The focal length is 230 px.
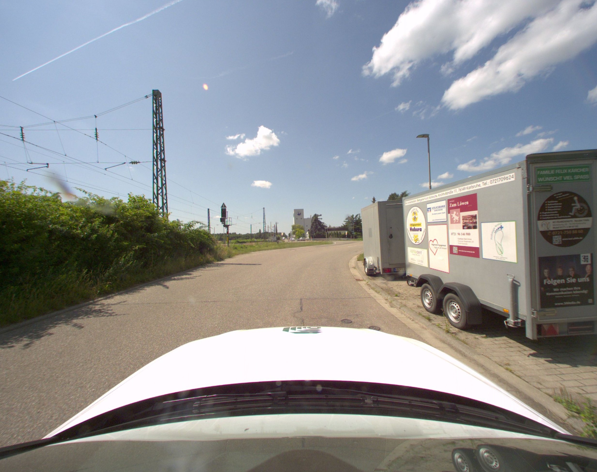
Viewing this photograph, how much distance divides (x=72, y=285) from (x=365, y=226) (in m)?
9.20

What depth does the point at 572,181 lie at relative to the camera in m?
2.79

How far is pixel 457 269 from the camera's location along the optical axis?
3957 mm

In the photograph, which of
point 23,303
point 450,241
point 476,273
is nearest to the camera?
point 476,273

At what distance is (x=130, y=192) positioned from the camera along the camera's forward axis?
9998mm

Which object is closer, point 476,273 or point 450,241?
point 476,273

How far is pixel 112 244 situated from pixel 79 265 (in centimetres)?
98

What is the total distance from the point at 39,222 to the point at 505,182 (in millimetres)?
8508

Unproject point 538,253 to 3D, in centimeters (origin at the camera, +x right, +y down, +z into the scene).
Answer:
(284, 20, 278)

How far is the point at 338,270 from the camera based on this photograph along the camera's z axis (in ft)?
33.9

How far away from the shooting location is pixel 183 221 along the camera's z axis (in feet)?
40.4

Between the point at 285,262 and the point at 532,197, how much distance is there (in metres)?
11.4

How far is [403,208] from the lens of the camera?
5.68m

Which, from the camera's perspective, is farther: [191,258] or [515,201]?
[191,258]

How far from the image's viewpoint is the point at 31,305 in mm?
4626

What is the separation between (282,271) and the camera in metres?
10.1

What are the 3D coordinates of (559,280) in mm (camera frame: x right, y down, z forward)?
(3114, 531, 2797)

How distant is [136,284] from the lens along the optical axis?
291 inches

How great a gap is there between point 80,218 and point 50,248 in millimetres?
1449

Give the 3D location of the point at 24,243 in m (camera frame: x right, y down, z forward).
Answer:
(-6.23, 0.17, 5.32)

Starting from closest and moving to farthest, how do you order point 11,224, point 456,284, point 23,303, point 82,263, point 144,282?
point 456,284
point 23,303
point 11,224
point 82,263
point 144,282

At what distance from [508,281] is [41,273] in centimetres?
942

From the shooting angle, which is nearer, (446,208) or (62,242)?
(446,208)
